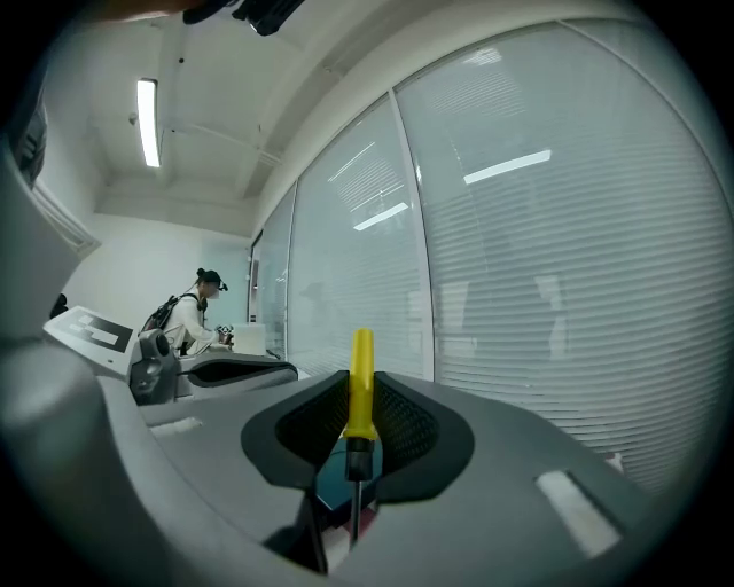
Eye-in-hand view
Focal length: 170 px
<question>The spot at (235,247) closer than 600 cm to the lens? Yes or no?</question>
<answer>Yes.</answer>
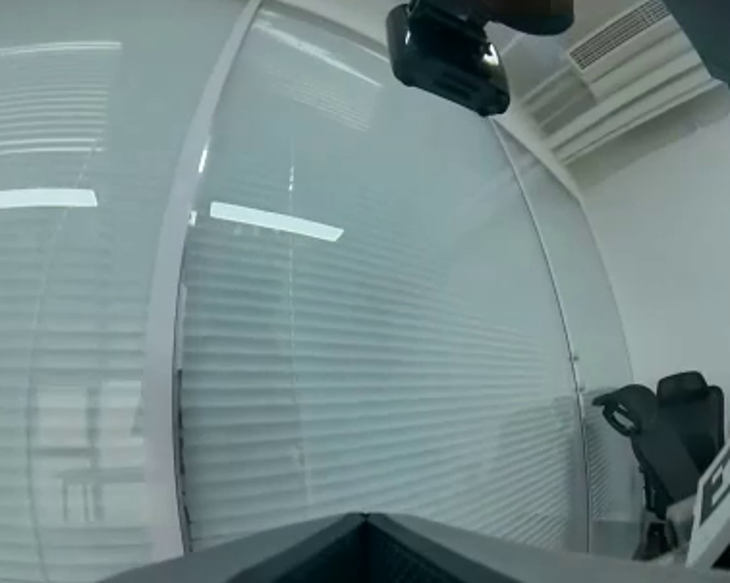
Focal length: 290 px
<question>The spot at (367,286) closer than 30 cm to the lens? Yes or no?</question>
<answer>No.</answer>
